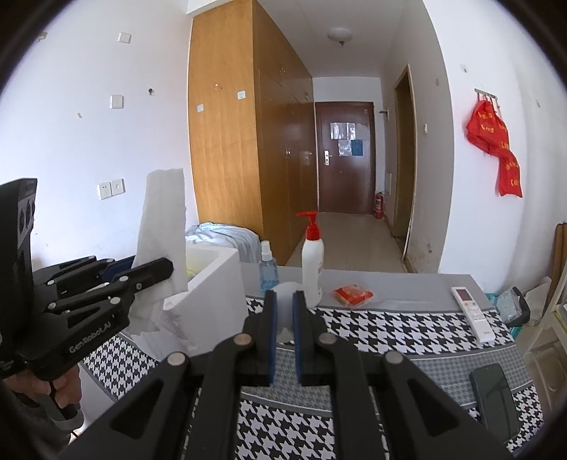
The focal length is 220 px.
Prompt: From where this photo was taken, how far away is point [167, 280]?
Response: 16.2 cm

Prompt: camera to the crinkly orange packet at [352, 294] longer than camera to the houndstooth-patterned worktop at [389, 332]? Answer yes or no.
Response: yes

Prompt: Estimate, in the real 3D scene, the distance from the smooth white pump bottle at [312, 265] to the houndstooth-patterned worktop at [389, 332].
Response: 20.1 cm

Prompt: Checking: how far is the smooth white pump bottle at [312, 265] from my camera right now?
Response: 40.7 cm

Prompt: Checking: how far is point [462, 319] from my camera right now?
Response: 32.6 cm

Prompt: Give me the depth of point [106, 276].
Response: 13.0 cm

